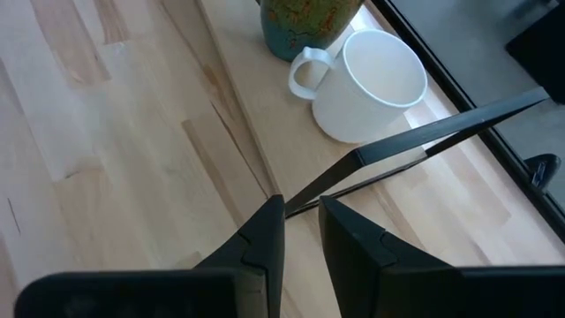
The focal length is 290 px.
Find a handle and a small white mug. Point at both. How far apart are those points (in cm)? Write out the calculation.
Handle: at (311, 54), depth ≈ 25.3 cm
Small white mug: at (373, 84), depth ≈ 30.2 cm
Offset in the image plane ≈ 7.2 cm
Depth offset = 30.2 − 25.3 = 4.9 cm
Distance = √(offset in the image plane² + depth offset²) = √(7.2² + 4.9²) = 8.7 cm
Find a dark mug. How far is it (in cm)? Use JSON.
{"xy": [303, 23], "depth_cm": 28.0}
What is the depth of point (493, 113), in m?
0.198
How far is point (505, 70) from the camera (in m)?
2.062
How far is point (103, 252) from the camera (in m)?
0.259
